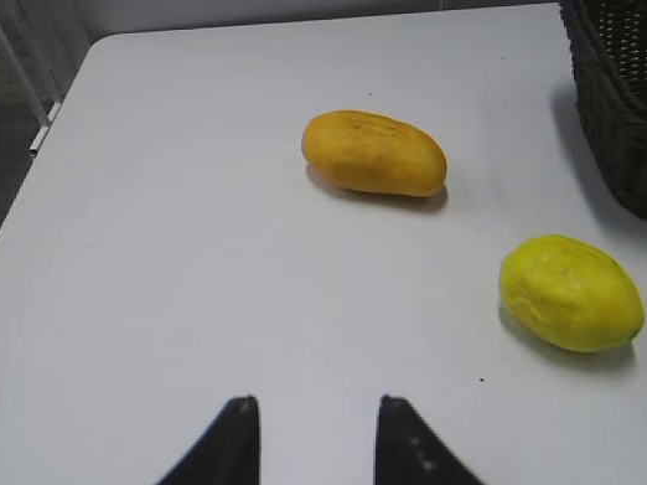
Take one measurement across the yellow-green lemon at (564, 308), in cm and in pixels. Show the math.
Physical size ≈ 5.9 cm
Edge pixels: (548, 343), (595, 248)
Size in the image = √((595 − 548)² + (343 − 248)²) = 106 px
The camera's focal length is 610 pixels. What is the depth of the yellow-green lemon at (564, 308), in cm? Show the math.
Distance = focal length × physical size ÷ size in the image = 610 × 5.9 ÷ 106 = 34.0 cm
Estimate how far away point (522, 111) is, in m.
0.50
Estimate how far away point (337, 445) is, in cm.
33.4
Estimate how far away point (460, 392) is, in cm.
34.9
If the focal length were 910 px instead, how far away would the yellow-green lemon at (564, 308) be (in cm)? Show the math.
Distance = focal length × physical size ÷ size in the image = 910 × 5.9 ÷ 106 = 50.7 cm
